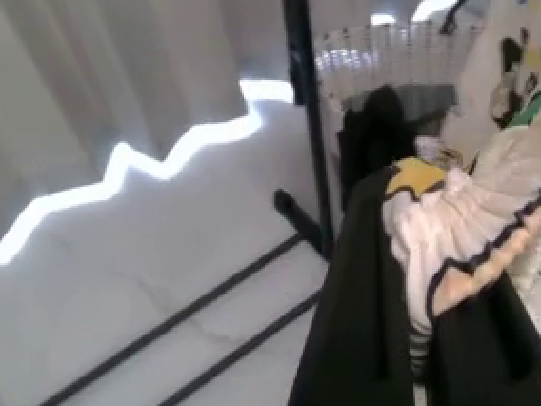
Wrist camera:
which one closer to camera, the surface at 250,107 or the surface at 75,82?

Measured from the camera, the closer of the surface at 250,107 and the surface at 75,82 is the surface at 75,82.

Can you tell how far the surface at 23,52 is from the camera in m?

The range from the camera to the surface at 23,52 is 1.09 meters.

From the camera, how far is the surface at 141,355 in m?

The distance from the camera to the surface at 141,355 is 1.25 meters.

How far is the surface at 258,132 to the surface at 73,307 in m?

From the surface at 258,132 to the surface at 73,307 it is 0.58 meters.

